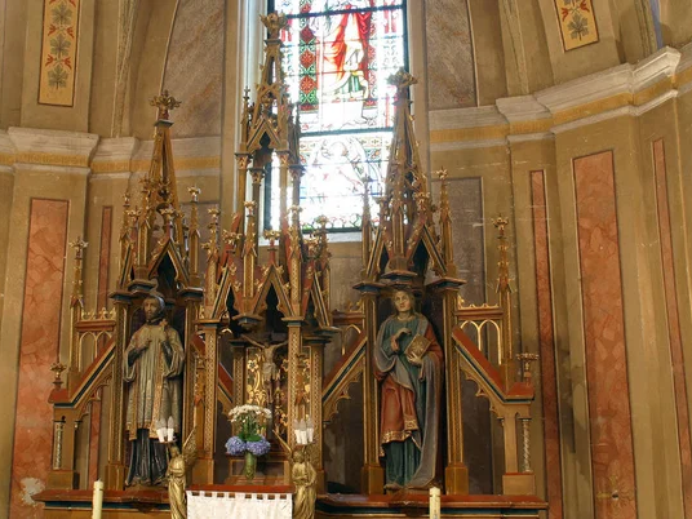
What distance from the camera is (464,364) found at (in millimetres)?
11113

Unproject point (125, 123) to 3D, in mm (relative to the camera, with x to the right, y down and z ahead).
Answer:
(-2678, -1657, 14060)

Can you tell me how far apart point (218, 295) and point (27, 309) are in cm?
288

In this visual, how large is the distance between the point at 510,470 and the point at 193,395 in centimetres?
315

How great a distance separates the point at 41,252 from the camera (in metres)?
13.0

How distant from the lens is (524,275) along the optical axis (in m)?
12.6

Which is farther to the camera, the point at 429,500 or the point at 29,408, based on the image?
the point at 29,408

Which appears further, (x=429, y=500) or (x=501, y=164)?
(x=501, y=164)

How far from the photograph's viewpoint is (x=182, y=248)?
11843 mm

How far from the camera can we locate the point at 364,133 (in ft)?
46.1

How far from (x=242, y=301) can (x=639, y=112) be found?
458 centimetres

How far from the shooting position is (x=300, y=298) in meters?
11.0

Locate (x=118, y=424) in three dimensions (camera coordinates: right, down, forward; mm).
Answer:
(-2252, 1627, 11423)

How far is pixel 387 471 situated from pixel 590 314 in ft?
8.77

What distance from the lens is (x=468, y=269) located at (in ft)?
42.6

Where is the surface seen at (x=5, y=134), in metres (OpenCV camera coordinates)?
(-3.88, -1.42, 13.17)

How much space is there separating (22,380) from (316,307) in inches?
142

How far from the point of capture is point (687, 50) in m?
11.5

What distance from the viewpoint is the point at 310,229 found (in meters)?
13.3

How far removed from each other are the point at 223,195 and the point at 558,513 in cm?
525
